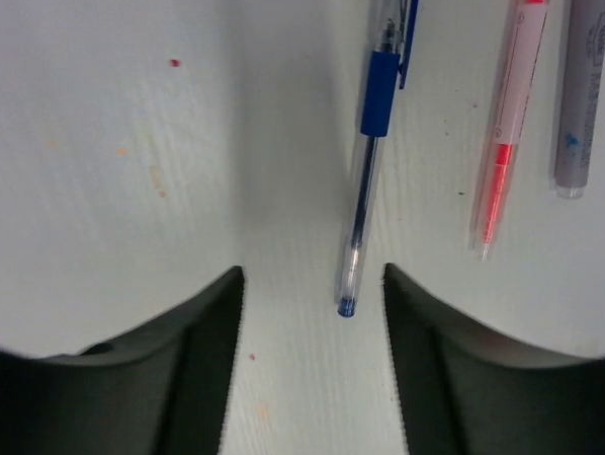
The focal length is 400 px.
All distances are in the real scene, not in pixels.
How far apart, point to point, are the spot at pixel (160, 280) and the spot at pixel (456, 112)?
143 millimetres
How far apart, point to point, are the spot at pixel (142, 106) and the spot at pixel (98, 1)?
35 millimetres
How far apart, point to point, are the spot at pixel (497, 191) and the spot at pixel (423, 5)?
79 millimetres
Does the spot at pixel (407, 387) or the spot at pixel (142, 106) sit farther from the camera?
the spot at pixel (142, 106)
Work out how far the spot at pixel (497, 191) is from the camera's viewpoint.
164 millimetres
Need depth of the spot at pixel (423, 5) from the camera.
135 millimetres
